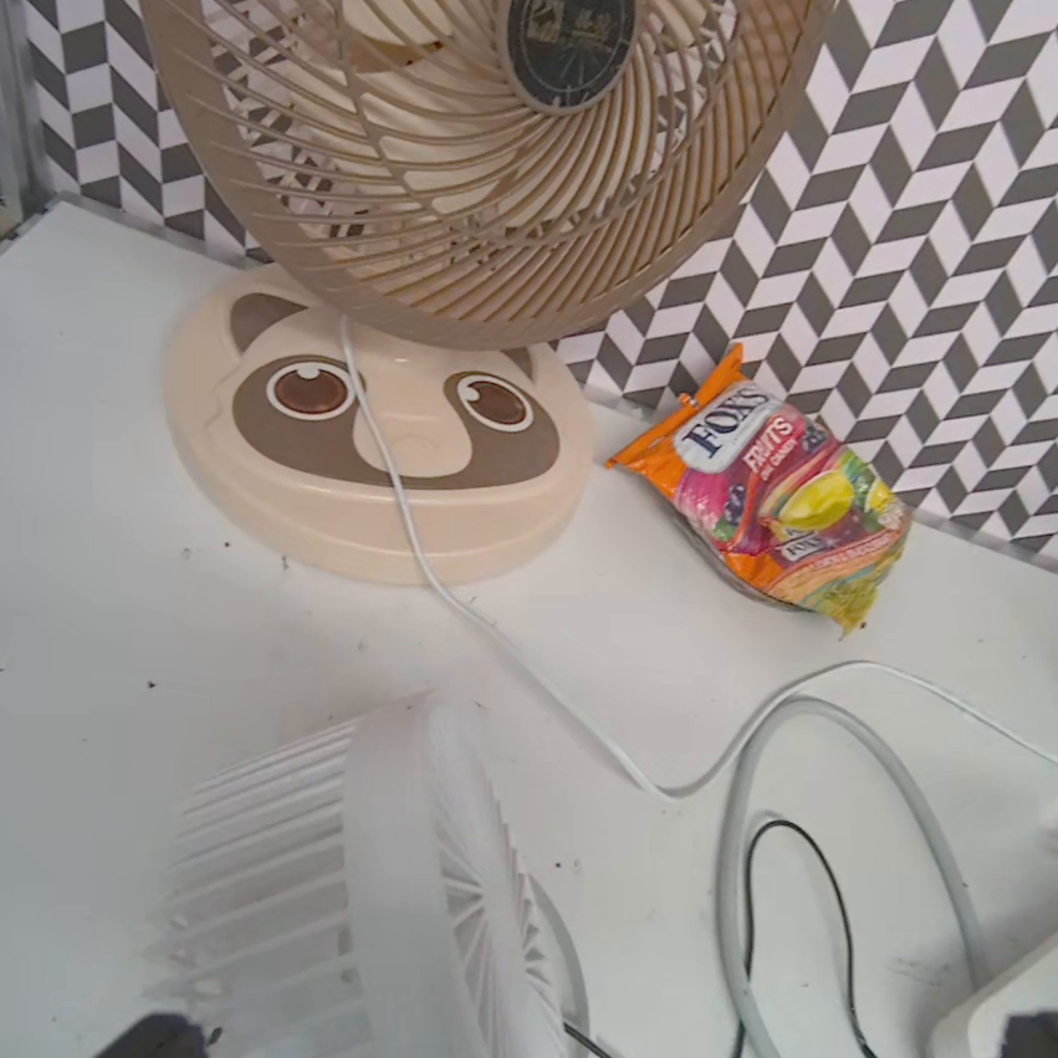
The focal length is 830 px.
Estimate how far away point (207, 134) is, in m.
0.28
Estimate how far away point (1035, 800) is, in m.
0.45
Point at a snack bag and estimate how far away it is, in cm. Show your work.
Pixel: (776, 492)
Edges: (676, 409), (877, 591)
Apparent size = √((877 - 676)² + (591 - 409)²) = 271 px
Physical size ≈ 15.3 cm
Depth = focal length · physical size / apparent size = 830 · 15.3 / 271 = 46.9 cm
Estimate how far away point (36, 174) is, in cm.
50.5
